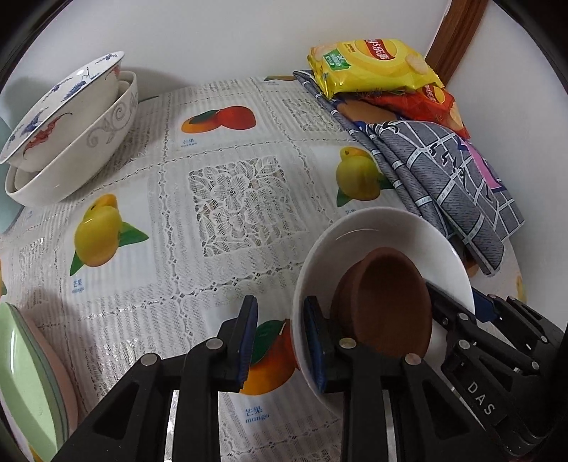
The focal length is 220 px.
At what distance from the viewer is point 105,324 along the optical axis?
0.116 meters

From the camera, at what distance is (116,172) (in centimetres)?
16.3

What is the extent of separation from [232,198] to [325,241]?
0.096 metres

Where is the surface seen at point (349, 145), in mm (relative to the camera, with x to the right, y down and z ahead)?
(75, -111, 212)

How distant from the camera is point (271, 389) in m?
0.121

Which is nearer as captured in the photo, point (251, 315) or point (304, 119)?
point (251, 315)

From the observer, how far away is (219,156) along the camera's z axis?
184 millimetres

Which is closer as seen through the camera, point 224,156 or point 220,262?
point 220,262

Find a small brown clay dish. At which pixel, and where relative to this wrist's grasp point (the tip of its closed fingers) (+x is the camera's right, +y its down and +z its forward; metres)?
[391, 302], offset (0.063, -0.003, -0.021)

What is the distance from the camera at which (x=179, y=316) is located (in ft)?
0.426

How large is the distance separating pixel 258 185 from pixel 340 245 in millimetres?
95

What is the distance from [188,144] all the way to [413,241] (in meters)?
0.212

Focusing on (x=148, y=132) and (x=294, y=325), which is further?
(x=148, y=132)

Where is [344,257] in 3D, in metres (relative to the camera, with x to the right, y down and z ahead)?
(0.035, 0.006, 0.117)

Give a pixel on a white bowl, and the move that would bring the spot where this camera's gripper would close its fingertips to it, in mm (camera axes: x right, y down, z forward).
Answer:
(387,235), offset (66, -42, -7)

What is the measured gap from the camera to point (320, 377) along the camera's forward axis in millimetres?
68

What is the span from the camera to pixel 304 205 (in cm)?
17.5

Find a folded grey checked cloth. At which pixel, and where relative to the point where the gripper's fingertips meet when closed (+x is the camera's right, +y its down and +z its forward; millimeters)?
(447, 178), offset (151, -97, 16)

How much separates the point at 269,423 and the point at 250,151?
22.2 cm

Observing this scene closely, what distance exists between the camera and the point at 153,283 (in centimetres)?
13.5
